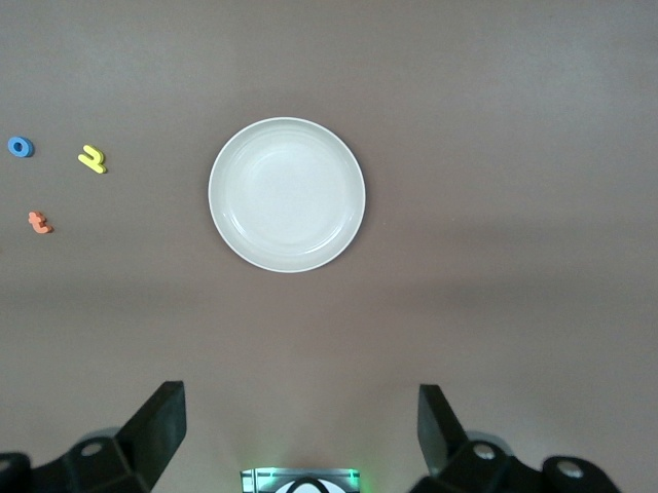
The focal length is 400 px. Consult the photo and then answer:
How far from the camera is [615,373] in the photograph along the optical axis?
0.606 metres

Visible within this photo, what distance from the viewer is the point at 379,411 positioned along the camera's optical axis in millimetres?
622

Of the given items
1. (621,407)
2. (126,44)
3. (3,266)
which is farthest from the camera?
(621,407)

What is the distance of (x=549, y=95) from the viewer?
494mm

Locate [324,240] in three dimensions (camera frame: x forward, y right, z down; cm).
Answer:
(53.8, -1.0, -1.0)

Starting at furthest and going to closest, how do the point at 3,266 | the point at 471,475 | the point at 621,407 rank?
the point at 621,407 > the point at 3,266 > the point at 471,475

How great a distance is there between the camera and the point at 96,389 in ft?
1.997

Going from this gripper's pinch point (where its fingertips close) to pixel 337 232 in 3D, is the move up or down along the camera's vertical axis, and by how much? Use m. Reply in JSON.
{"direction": "up", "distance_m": 0.080}

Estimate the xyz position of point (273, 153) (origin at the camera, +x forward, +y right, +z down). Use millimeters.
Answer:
(505, -73, -120)

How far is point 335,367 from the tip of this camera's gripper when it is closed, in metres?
0.452

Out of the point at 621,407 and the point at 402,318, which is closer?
the point at 402,318

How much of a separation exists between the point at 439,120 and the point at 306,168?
17.9cm

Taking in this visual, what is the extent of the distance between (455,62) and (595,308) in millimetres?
404

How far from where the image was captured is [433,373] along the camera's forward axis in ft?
1.981

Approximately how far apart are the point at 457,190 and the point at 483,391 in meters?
0.319

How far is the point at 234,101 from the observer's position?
0.494 meters

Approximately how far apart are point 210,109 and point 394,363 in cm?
43.8

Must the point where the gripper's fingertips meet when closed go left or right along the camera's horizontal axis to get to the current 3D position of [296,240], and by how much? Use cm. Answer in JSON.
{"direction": "left", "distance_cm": 3.7}

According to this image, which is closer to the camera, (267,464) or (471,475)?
(471,475)

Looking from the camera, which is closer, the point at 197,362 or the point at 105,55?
the point at 105,55

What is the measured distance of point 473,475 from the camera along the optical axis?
0.313 feet

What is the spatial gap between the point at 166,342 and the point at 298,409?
0.226m

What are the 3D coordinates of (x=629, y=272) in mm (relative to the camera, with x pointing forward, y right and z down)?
(561, 424, 35)

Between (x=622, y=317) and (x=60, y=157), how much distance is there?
0.815 meters

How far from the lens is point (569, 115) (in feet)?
1.644

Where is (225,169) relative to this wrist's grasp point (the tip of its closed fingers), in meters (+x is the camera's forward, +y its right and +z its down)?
(0.340, -0.123, -0.159)

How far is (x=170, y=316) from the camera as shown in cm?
57.5
